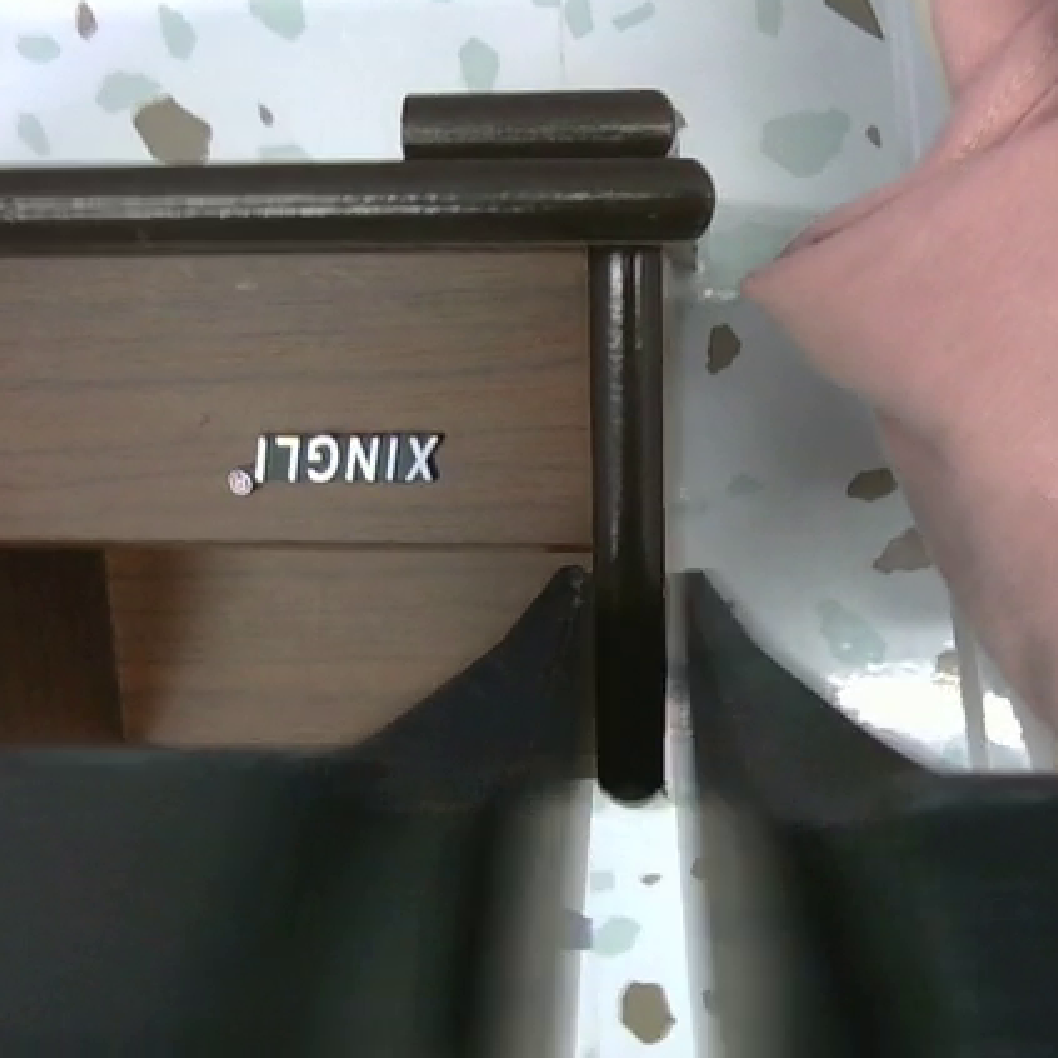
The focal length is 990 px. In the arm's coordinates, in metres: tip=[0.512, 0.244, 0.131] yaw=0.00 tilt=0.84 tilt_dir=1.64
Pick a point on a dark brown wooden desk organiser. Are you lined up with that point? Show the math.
Dark brown wooden desk organiser: at (61, 346)
Going straight down, the gripper lands at: (630, 591)
Error right in the image ≈ -0.073 m
Error up in the image ≈ 0.035 m
Image right, in the arm's axes = (cos(yaw), sin(yaw)) = (cos(0.00), sin(0.00)) = (1.000, 0.000)
Image up, in the arm's axes = (-sin(yaw), cos(yaw)) = (0.000, 1.000)
Move = error right × image right + error up × image up = -0.073 × (1.000, 0.000) + 0.035 × (0.000, 1.000) = (-0.073, 0.035) m
Goal = tip + move = (0.512, 0.244) + (-0.073, 0.035) = (0.439, 0.279) m
Length of the move = √((-0.073)² + 0.035²) = 0.081 m
Lined up (within 0.02 m)? 0.081 ≥ 0.02, so no
